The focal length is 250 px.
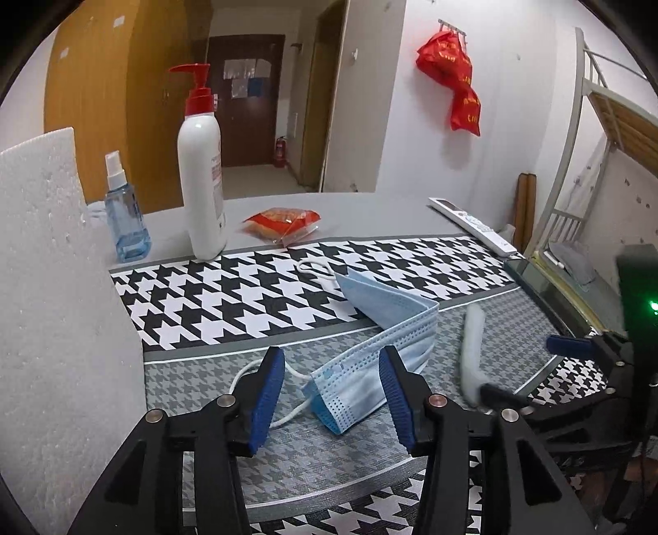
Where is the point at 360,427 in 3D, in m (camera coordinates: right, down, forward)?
(0.017, 0.084, 0.134)

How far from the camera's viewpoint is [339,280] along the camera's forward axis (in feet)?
0.686

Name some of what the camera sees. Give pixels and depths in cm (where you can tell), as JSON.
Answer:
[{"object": "white foam block", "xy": [45, 288]}, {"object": "blue spray bottle", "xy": [122, 215], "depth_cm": 19.8}, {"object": "folded light-blue face mask", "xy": [379, 342]}, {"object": "red packet", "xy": [284, 220], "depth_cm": 27.3}, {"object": "remote", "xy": [472, 224], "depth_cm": 36.4}, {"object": "white pump bottle", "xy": [201, 177], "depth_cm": 18.6}]

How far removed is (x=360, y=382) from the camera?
0.439ft

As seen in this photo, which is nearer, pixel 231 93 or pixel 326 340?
pixel 326 340

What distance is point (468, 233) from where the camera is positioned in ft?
1.239

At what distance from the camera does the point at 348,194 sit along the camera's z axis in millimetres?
426

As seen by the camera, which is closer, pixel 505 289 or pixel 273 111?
pixel 505 289

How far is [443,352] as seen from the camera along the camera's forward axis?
0.604 feet

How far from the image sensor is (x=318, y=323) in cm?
19.6

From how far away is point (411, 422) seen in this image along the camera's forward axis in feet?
0.225

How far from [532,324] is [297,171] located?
2900 millimetres

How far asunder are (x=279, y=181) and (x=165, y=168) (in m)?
1.499

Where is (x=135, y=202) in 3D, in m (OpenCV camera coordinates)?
(-0.217, -0.093, 0.207)

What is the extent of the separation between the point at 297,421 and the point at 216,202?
0.203 m

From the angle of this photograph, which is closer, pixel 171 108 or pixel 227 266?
pixel 227 266

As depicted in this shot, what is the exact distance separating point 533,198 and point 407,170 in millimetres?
1343

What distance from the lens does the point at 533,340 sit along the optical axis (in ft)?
0.657
